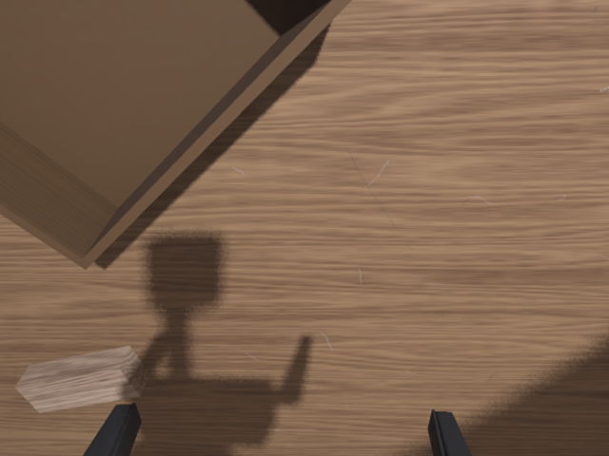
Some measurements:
In the real scene, the bin at x=127, y=101 and the block at x=84, y=380 are separated by 200 mm, point to point.
Depth-wise, of the bin at x=127, y=101 and the block at x=84, y=380, the nearer is the bin.
The spot at pixel x=449, y=303 lies at roughly 294 mm from the camera.
In terms of distance to the camera, between the spot at pixel x=272, y=158 and the spot at pixel x=147, y=358 the larger belongs to the spot at pixel x=147, y=358.
Looking through the camera, the spot at pixel x=575, y=436 is about 367 mm away.
Of the two, the spot at pixel x=317, y=98 and the spot at pixel x=313, y=209, the one nearest the camera is the spot at pixel x=317, y=98.
The spot at pixel x=313, y=209 and the spot at pixel x=147, y=358 sit about 173 mm from each other.
The distance from the camera to the spot at pixel x=132, y=249 is 278 mm.
